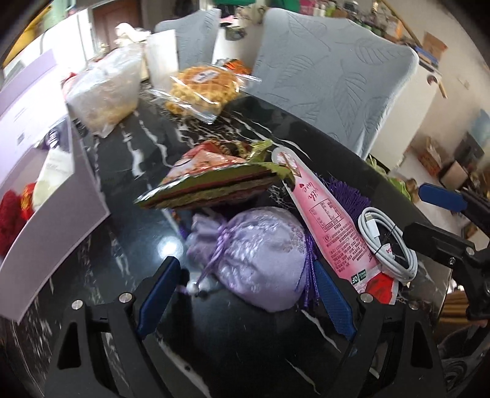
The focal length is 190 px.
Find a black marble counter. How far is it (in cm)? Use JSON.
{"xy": [122, 171], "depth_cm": 17.3}
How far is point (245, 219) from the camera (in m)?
0.106
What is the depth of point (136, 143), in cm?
20.0
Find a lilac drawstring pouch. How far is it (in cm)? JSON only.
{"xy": [260, 254], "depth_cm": 9.2}
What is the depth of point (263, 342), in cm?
9.5
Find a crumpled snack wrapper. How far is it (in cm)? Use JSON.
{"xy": [214, 180], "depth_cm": 8.9}
